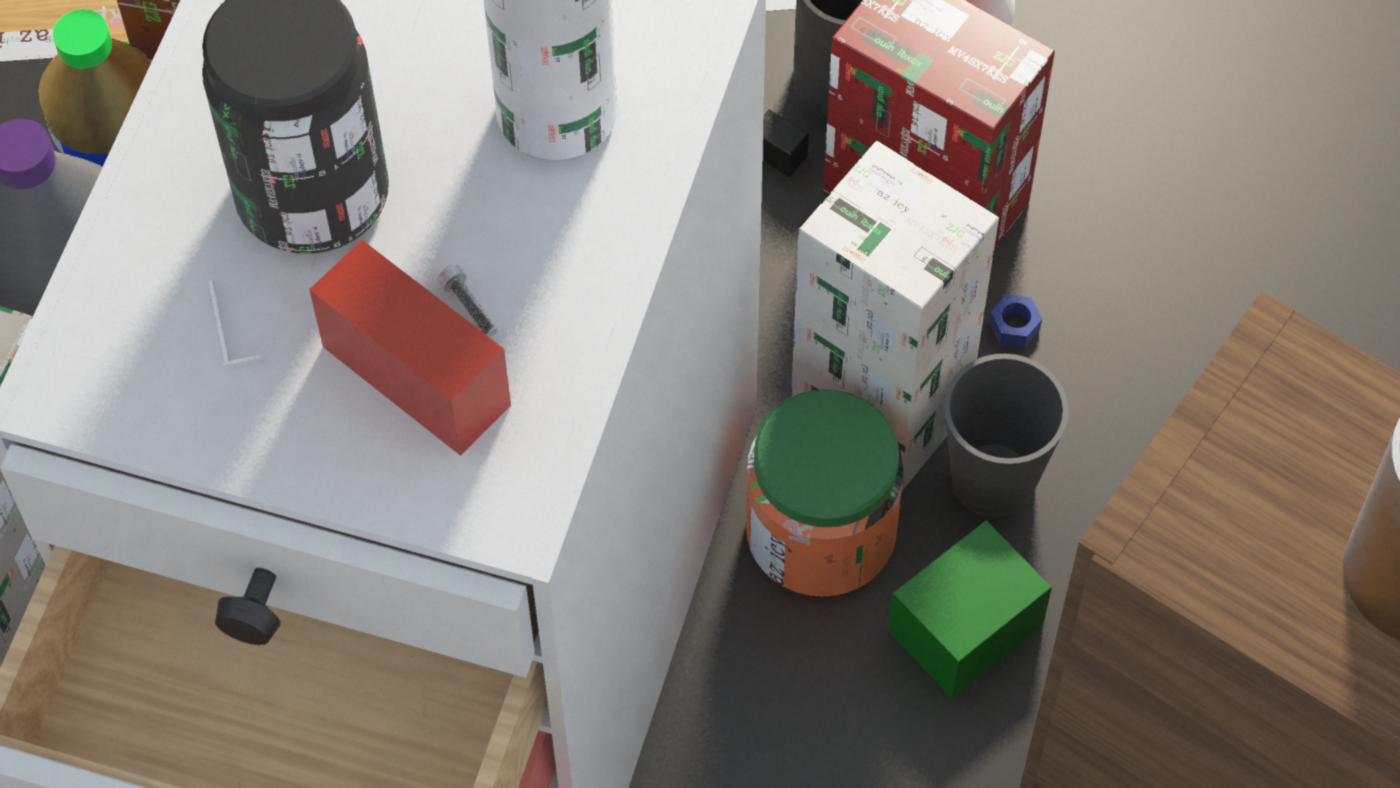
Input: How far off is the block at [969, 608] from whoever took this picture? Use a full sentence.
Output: In camera coordinates, the block at [969, 608] has a depth of 1.64 meters.
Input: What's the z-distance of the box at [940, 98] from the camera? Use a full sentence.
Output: Along the camera's viewing axis, the box at [940, 98] is 1.66 meters out.
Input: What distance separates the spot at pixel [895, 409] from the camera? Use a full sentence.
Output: Measured from the camera, the spot at pixel [895, 409] is 1.65 meters away.
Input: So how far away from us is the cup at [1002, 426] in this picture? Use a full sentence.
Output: The camera sees the cup at [1002, 426] at a depth of 1.72 meters.
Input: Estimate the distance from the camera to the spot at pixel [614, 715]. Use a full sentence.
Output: The spot at pixel [614, 715] has a depth from the camera of 1.52 meters.
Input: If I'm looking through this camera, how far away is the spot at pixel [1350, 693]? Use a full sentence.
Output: The spot at pixel [1350, 693] is at a depth of 1.33 meters.
